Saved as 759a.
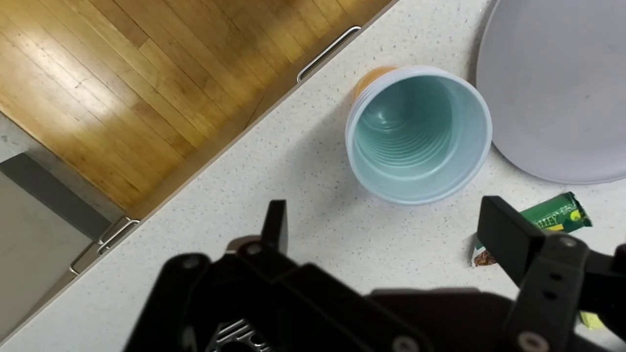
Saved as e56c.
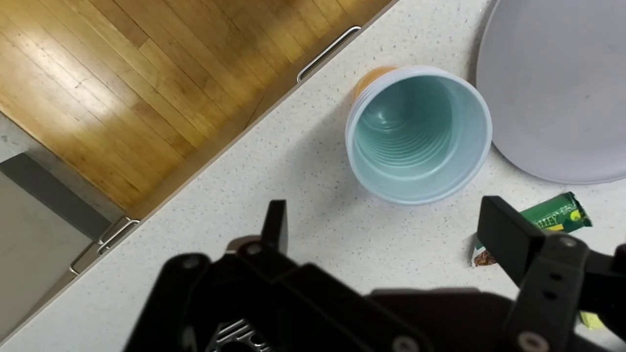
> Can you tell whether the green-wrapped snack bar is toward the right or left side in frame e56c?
right
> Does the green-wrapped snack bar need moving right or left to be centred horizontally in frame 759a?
left
